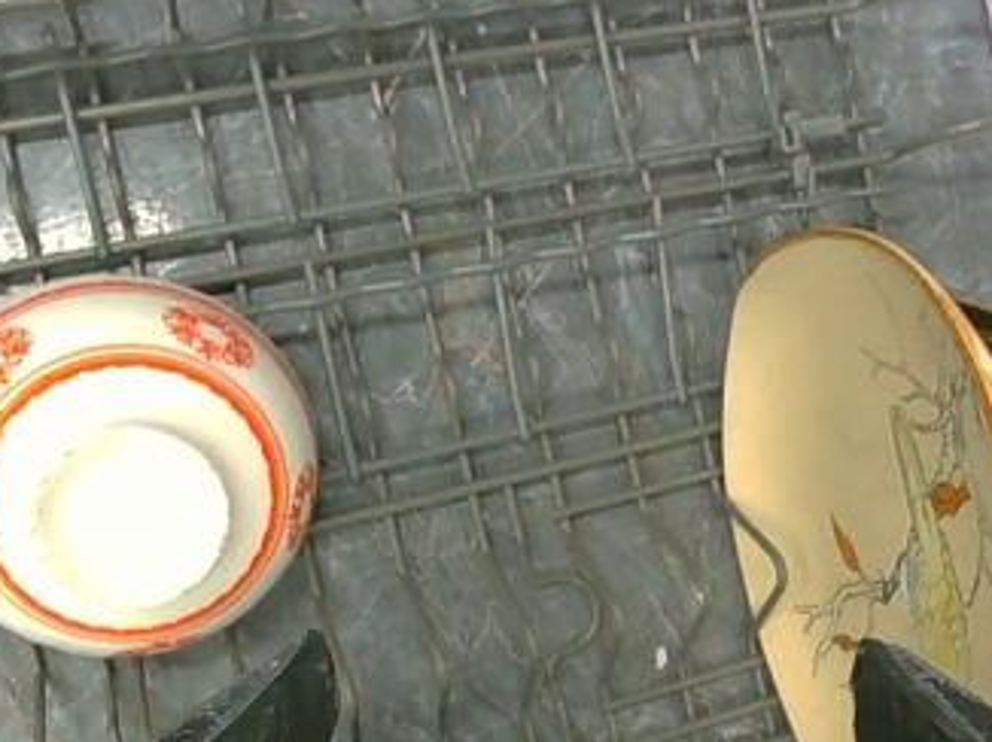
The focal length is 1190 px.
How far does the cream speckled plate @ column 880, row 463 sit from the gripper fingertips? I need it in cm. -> The fingertips are 21.1 centimeters from the cream speckled plate @ column 880, row 463.
